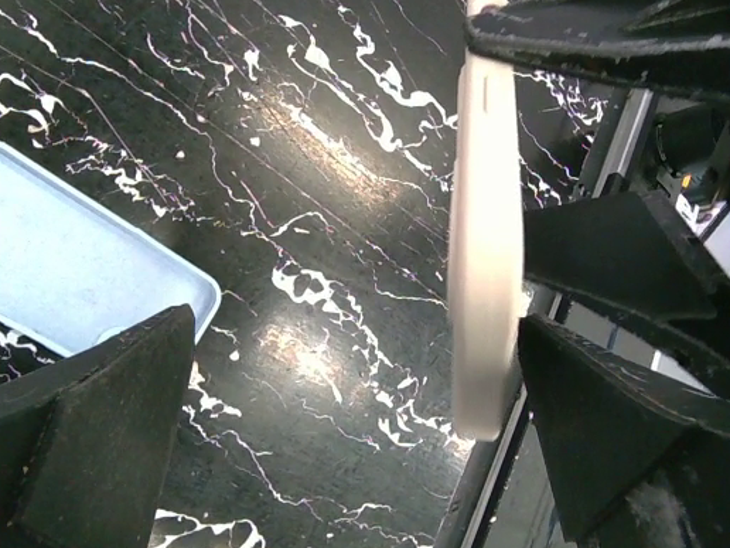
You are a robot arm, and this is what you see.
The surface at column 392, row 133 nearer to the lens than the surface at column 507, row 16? no
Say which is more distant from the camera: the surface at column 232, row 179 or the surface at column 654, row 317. the surface at column 232, row 179
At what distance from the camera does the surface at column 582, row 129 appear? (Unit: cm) 51.1cm
